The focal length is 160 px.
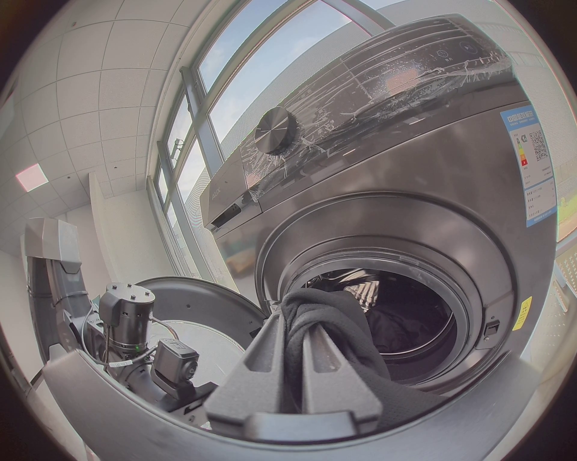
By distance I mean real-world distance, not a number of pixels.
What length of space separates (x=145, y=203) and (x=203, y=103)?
313.6cm

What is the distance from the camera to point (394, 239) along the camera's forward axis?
5.83 inches

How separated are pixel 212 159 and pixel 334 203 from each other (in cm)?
141.2

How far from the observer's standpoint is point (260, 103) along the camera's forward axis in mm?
895

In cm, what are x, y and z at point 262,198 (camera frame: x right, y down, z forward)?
(-3.8, -4.7, 22.4)

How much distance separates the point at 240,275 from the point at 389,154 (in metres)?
0.352

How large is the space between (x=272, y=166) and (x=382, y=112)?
0.136 m

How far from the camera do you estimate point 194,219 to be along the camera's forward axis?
2144 millimetres

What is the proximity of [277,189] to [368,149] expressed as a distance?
0.395 feet

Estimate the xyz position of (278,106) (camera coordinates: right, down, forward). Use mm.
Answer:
(-12, -147, 156)

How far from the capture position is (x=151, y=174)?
9.376 feet

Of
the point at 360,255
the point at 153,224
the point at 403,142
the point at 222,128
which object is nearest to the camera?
the point at 403,142

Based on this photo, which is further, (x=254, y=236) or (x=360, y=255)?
(x=254, y=236)

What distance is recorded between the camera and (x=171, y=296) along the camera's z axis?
242 mm

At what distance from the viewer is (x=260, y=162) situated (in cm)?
20.3

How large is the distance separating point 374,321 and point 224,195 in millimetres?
454

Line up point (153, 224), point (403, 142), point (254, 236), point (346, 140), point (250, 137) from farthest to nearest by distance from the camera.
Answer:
point (153, 224) → point (254, 236) → point (250, 137) → point (346, 140) → point (403, 142)

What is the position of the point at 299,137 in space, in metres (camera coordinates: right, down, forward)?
(0.012, -0.104, 0.158)

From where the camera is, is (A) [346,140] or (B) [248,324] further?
(B) [248,324]

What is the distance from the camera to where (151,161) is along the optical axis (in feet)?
8.217

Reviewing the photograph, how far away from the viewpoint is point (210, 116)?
126.9cm

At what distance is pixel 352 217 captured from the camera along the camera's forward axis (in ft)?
0.545

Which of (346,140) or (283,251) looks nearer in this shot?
(346,140)
